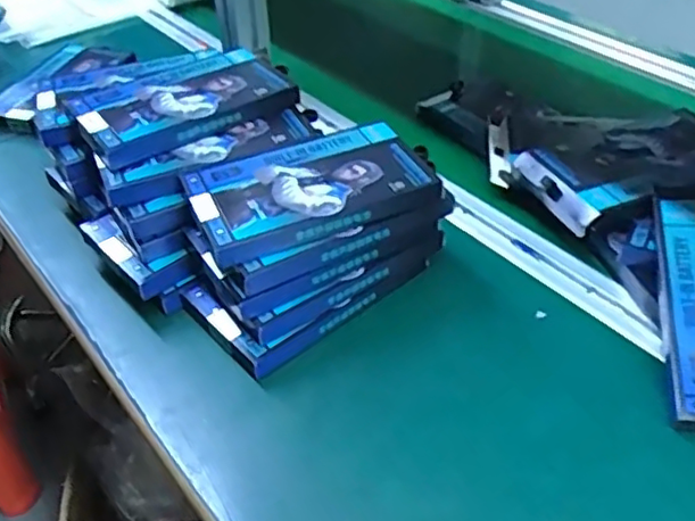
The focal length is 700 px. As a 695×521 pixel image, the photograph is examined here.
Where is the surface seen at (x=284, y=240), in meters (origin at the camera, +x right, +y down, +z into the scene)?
(-0.041, -0.013, 0.457)

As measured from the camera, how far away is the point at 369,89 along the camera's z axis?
4.775 ft

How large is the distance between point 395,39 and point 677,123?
81.9cm

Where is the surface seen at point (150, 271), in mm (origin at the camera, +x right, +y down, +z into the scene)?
(-144, 8, 508)

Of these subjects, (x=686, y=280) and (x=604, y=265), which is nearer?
(x=686, y=280)

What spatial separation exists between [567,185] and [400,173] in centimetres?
13.9

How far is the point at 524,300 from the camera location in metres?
0.510

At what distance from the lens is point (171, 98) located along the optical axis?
544mm

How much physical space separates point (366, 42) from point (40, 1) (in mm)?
567

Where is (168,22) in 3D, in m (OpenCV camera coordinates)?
(-0.244, -0.325, 0.956)

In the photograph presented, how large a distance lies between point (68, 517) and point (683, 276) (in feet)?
2.343

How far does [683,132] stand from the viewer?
0.591 m

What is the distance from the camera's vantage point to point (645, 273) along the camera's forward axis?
1.684 ft

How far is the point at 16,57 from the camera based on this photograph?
85.6cm

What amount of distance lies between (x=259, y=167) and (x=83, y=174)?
163 millimetres

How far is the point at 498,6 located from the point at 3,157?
24.61 inches

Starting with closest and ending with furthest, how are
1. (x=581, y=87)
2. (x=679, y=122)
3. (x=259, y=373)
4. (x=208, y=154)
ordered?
(x=259, y=373) → (x=208, y=154) → (x=679, y=122) → (x=581, y=87)

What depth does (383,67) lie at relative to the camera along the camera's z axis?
1402 mm

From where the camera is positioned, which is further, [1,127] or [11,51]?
[11,51]

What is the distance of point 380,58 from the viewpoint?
137.1 centimetres

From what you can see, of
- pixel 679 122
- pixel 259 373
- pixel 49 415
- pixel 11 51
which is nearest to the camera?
pixel 259 373

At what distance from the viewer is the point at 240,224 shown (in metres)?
0.455

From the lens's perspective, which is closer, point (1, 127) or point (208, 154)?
point (208, 154)
